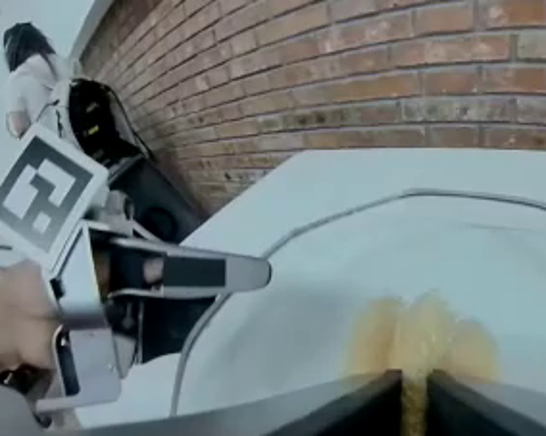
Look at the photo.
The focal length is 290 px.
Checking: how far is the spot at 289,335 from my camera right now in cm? 28.2 centimetres
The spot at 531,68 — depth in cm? 33.6 centimetres
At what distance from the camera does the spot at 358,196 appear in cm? 43.3 centimetres
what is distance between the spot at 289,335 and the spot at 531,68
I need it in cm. 56.9 centimetres
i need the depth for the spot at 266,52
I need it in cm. 77.5 centimetres
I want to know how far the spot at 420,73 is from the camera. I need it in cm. 50.4 centimetres
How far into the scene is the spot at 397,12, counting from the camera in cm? 47.2 centimetres
